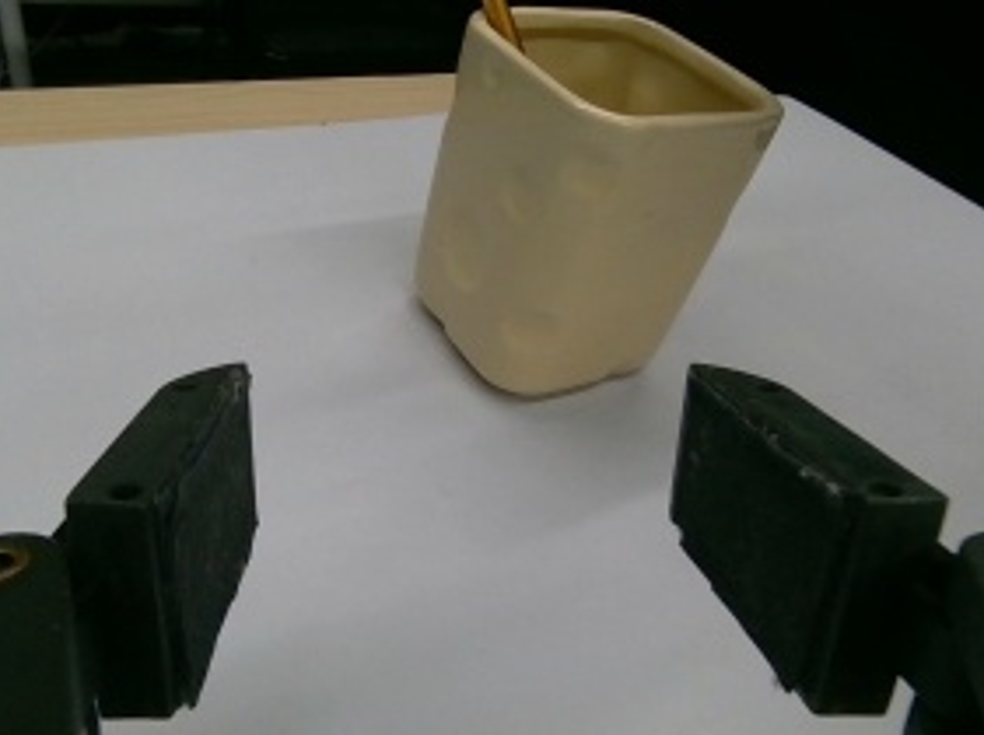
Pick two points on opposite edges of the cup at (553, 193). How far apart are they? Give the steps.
Real size ≈ 9.9 cm
Opposite edges: (442, 138), (702, 268)
Apparent size = √((702 - 442)² + (268 - 138)²) = 291 px
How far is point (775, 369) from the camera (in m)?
0.326
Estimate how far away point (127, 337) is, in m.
0.270
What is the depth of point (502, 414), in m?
0.276
